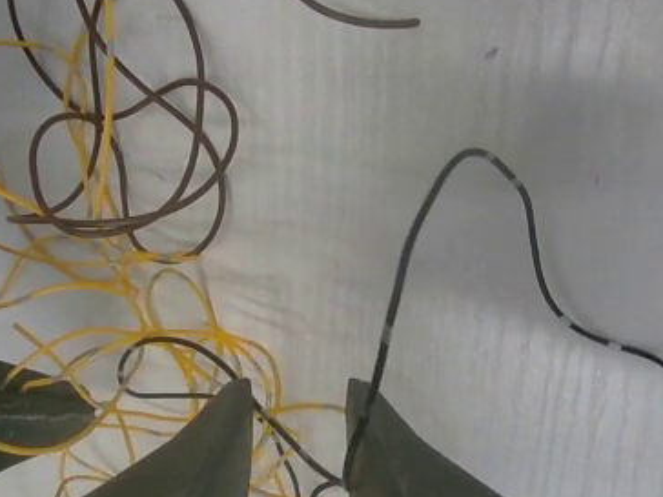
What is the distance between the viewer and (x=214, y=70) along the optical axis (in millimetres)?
198

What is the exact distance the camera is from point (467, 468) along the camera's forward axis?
0.656ft

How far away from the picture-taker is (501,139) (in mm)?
172

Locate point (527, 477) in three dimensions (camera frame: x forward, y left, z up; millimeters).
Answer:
(194, -54, -63)

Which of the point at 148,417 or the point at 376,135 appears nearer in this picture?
the point at 376,135

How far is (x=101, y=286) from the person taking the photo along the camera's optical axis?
0.235 metres

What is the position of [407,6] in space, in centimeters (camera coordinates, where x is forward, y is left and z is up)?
(17.3, -1.8, 5.7)

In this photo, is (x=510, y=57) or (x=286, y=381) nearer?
(x=510, y=57)

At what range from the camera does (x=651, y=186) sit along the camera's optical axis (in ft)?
0.534

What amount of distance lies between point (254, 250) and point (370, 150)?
0.153ft

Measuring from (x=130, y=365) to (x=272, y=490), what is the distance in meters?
0.065

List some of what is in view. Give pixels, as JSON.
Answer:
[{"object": "black strand", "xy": [410, 241]}]

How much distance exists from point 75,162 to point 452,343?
13.1cm

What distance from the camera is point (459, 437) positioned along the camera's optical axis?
198 mm

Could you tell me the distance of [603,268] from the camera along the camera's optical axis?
17.1cm

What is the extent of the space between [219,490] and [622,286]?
0.119m

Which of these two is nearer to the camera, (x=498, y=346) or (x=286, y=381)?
(x=498, y=346)

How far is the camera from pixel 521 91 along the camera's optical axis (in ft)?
0.551
